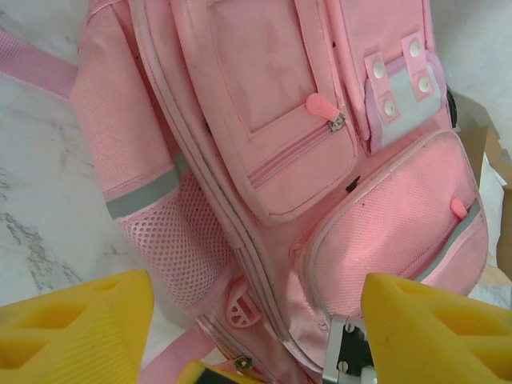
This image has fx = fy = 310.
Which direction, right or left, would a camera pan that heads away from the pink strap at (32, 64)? right
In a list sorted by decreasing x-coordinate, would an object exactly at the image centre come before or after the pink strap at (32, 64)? before
